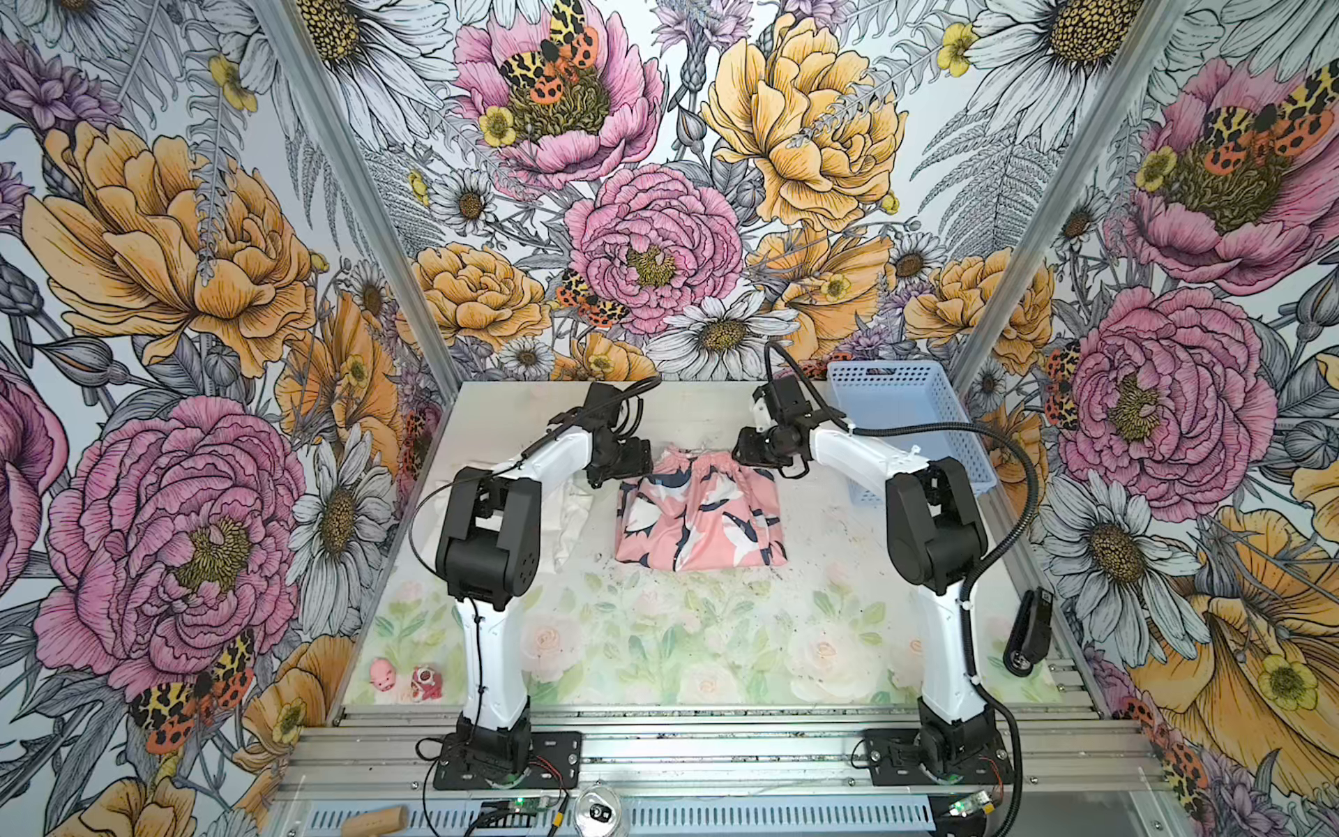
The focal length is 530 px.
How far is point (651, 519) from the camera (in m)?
0.943
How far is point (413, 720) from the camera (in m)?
0.810
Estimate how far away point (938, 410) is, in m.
1.164
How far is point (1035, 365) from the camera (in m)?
1.014
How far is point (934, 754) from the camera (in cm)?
66.9
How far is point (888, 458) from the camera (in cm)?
64.1
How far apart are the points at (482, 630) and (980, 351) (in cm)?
112.5
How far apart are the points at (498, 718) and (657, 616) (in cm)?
31.5
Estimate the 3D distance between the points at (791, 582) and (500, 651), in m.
0.518
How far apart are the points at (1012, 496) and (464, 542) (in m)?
1.054
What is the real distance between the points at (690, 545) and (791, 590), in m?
0.193
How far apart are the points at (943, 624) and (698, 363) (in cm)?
78.3
